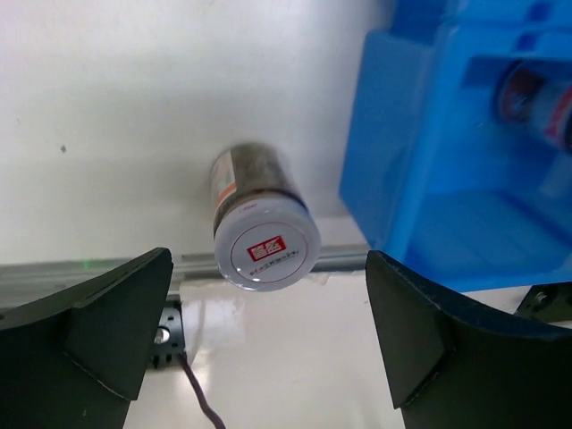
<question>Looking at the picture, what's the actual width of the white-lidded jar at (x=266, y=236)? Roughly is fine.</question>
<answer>It's about 53 millimeters across.</answer>
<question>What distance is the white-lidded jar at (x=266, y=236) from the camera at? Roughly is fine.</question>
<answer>It's 191 millimeters away.</answer>
